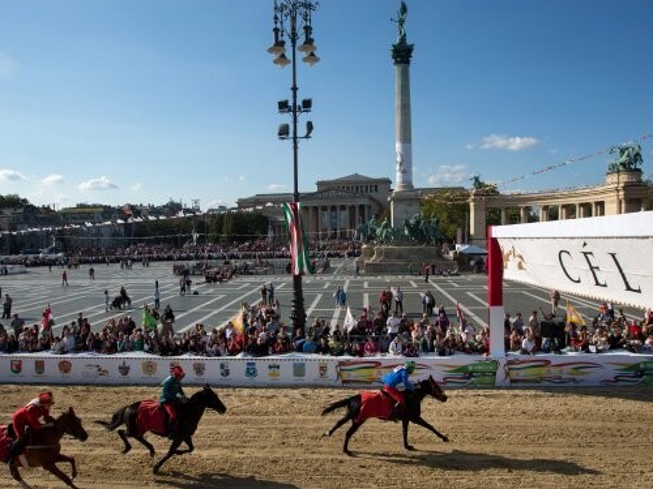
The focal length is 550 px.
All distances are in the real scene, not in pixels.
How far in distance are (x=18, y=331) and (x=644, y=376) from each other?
20.7m

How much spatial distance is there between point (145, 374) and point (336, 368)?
17.5ft

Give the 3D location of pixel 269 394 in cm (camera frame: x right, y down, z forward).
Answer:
(-146, 385, 1389)

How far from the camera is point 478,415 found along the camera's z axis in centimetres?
1186

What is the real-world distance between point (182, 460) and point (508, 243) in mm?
9872

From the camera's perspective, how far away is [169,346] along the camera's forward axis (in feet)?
53.7

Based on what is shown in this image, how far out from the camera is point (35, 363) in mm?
15486

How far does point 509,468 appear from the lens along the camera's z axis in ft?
29.5

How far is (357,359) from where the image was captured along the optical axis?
47.3 ft

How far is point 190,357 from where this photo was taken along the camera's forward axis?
15107 mm

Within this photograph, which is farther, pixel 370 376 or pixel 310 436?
pixel 370 376

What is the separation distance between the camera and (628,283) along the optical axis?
10.1m

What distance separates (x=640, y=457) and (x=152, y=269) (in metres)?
61.7

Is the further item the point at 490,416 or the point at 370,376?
the point at 370,376

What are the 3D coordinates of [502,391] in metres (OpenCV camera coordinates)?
(4.46, 3.75, 13.81)

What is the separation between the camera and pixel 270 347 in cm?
1631

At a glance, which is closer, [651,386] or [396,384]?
[396,384]

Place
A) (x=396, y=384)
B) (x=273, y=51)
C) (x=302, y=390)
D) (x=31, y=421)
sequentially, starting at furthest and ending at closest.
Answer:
(x=273, y=51)
(x=302, y=390)
(x=396, y=384)
(x=31, y=421)

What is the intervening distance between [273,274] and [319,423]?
1668 inches

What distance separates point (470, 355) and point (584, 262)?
438 cm

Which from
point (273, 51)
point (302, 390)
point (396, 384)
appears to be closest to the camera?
point (396, 384)

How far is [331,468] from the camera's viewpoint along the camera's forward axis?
912 centimetres

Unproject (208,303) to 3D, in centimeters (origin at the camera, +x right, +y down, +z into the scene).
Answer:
(-724, 362, 3333)
